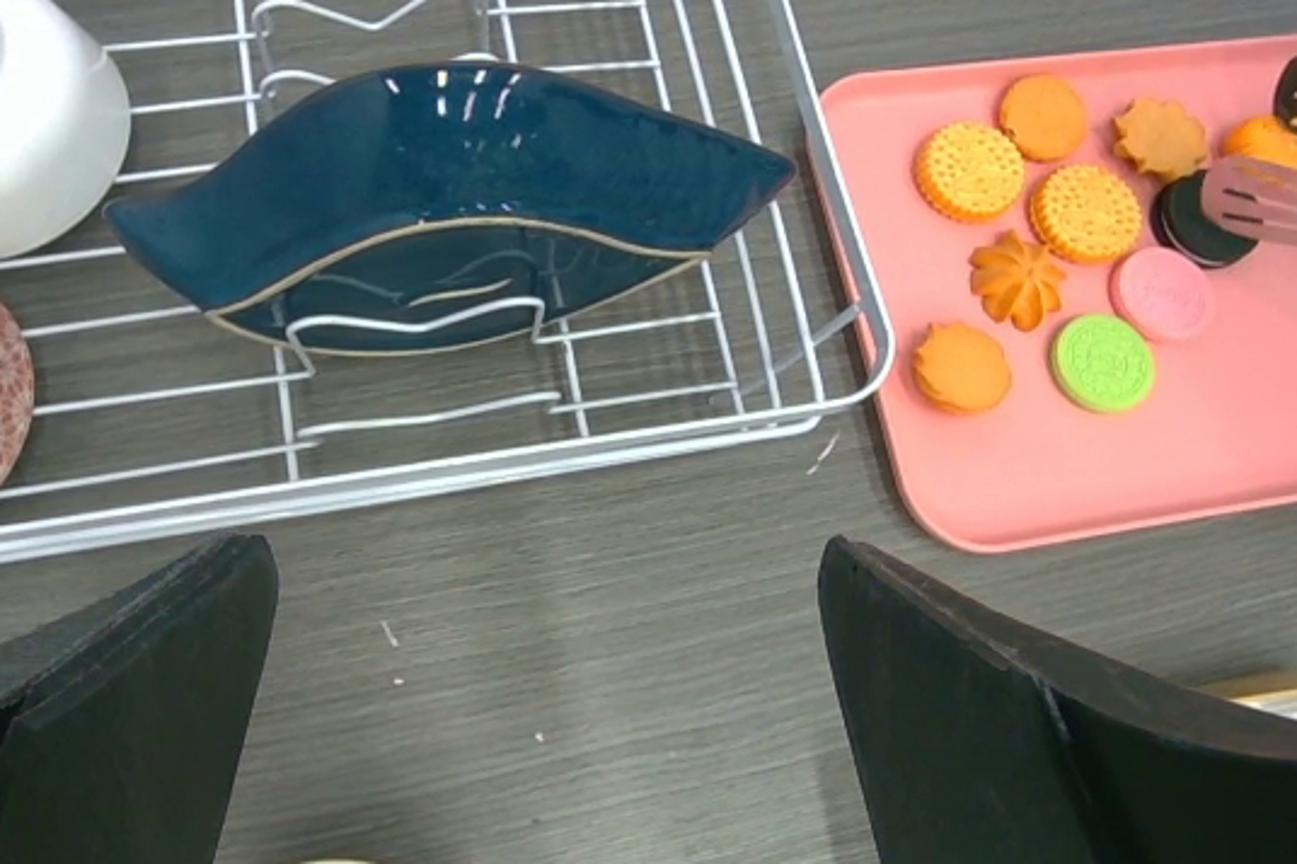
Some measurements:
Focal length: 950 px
Input: Which word should go in the gap of 'in real life, the orange cookie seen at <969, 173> is ___ than the dark blue wavy dish seen at <414, 194>', bigger or smaller?
Output: smaller
Input: From one position equally far from both, which of the orange cookie or the dark blue wavy dish seen at <414, 194> would still fit entirely in the frame at a tighter zoom?
Output: the orange cookie
Input: Within the frame, could more equal-width items be lined up side by side to the left of the orange cookie than to its right?
Output: yes
